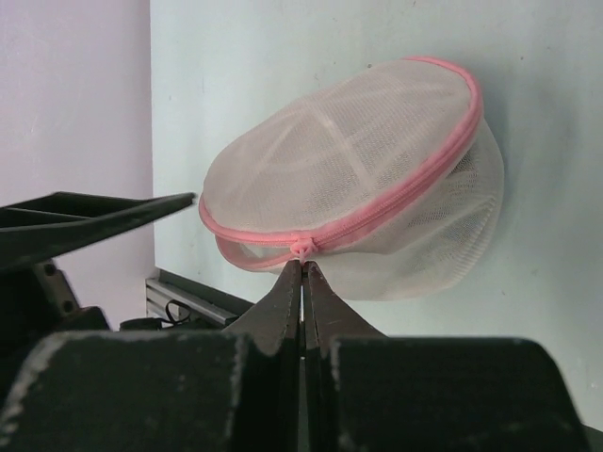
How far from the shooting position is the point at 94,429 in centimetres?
2.9

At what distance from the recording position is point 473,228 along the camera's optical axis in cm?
23.6

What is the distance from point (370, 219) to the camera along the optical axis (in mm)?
163

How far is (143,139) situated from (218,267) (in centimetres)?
40.6

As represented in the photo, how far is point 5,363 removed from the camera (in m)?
0.144

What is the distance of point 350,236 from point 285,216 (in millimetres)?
38

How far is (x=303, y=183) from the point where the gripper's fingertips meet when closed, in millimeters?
62

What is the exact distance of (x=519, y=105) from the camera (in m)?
0.233

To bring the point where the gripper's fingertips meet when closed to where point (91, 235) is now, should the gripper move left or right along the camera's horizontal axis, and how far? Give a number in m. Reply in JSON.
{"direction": "left", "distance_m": 0.082}

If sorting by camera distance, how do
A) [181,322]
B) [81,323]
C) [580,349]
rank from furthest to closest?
1. [181,322]
2. [580,349]
3. [81,323]

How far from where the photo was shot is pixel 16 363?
0.146 m

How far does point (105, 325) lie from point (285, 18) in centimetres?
37.0

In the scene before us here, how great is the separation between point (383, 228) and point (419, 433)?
0.144 m

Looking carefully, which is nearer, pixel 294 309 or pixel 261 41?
pixel 294 309

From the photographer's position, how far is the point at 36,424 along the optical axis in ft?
0.097

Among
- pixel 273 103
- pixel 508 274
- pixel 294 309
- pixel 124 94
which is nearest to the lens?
pixel 294 309

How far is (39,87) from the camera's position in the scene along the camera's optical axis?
67.0cm

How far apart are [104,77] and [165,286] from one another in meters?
0.438

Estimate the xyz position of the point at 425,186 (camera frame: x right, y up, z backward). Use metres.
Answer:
(0.057, 0.017, -0.172)

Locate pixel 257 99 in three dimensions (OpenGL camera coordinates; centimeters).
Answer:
(-5.7, 15.3, -45.9)

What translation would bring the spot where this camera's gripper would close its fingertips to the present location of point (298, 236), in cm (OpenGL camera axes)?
(-0.1, 1.0, -1.4)

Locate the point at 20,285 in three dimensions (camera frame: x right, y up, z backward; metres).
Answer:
(-0.128, -0.029, -0.164)

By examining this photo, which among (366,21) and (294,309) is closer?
(294,309)

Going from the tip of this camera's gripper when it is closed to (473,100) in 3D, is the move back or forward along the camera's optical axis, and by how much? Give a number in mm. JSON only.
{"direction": "forward", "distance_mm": 51}

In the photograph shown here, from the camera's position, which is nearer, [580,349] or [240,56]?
[580,349]

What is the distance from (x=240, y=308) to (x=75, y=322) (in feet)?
1.092

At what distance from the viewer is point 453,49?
0.265 metres
